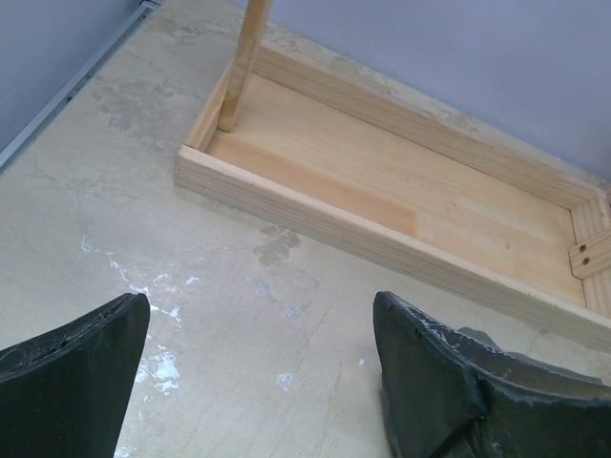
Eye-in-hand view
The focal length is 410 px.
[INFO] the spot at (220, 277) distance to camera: 0.415 metres.
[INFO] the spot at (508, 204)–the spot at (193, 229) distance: 0.454 metres.
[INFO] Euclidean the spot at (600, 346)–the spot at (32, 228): 0.663 metres.
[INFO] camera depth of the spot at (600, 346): 0.528 metres.
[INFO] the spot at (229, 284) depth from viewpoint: 0.414 metres.
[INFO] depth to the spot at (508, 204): 0.613 metres.
